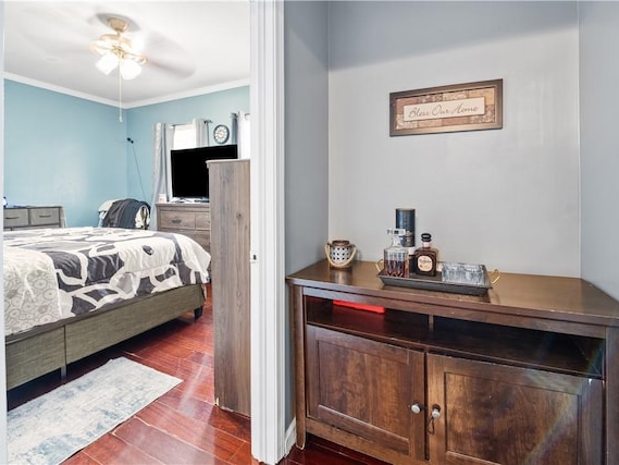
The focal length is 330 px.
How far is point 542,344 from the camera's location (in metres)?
1.12

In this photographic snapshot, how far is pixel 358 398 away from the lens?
1258 millimetres

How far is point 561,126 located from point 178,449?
6.99ft

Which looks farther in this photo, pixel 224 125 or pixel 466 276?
pixel 224 125

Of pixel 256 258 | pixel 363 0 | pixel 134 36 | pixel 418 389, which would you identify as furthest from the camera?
pixel 134 36

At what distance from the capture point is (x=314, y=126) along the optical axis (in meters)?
1.64

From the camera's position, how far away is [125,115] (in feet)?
17.6

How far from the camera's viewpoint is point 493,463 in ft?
3.43

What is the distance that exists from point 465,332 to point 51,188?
17.7 feet

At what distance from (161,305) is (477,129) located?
94.2 inches

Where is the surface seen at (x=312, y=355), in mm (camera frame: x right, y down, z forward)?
(16, 511, 1354)

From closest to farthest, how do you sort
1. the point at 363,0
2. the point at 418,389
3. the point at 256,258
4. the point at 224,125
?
the point at 418,389, the point at 256,258, the point at 363,0, the point at 224,125

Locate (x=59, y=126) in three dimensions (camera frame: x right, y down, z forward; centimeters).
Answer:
(-341, -144, 462)

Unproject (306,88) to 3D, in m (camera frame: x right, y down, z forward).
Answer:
(-0.01, -0.68, 1.54)

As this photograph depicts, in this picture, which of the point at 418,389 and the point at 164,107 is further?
the point at 164,107

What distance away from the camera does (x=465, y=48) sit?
148cm

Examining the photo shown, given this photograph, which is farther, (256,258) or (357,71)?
(357,71)

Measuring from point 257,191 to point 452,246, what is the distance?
0.95 m

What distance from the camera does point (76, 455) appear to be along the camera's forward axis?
4.64 feet

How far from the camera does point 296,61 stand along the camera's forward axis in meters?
1.44

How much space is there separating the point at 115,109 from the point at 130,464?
533 cm

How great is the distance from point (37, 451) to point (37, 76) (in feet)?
15.0

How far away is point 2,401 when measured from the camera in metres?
0.73
